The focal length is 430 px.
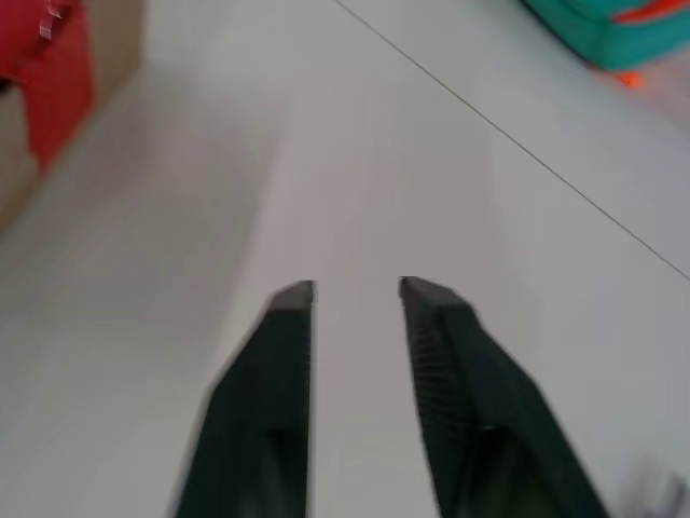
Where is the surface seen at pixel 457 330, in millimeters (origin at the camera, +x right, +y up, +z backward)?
(20, -12, -71)

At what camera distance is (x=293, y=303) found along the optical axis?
0.266 feet

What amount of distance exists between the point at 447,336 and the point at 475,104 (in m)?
0.30

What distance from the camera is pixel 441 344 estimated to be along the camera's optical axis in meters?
0.07

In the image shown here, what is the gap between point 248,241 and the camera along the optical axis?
7.83 inches

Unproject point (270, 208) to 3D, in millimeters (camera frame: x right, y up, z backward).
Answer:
(-35, 25, -212)

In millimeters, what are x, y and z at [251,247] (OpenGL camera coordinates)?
(-41, 5, -197)

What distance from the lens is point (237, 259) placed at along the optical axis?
191mm

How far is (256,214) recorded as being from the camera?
0.683 feet

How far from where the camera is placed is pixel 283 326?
0.241 feet

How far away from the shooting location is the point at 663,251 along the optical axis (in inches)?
11.96

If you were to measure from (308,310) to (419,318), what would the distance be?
0.02 metres

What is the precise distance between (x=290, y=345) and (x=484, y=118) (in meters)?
0.30

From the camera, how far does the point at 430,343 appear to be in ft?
0.25

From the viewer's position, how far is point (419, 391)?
8.2cm
